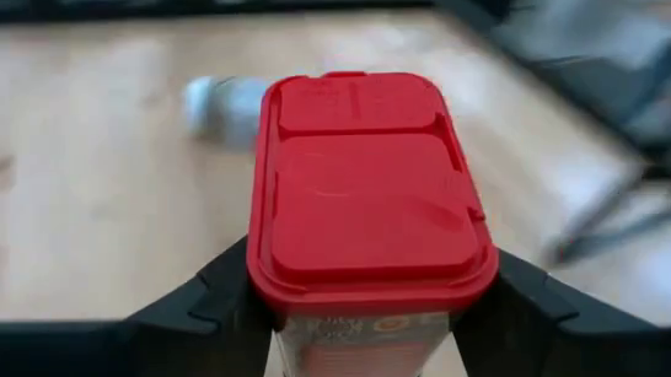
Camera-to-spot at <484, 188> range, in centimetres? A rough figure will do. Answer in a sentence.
Seen from the camera, the spot at <484, 188> lies at a depth of 34 cm.
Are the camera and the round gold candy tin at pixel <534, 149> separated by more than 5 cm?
This image doesn't seem to have a round gold candy tin in it.
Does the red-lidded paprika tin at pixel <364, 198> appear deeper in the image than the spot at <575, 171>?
no
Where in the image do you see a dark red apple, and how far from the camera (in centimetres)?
I don't see the dark red apple anywhere in the frame.
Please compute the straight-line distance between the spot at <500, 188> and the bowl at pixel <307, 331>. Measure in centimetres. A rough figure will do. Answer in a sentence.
This photo doesn't show any bowl.
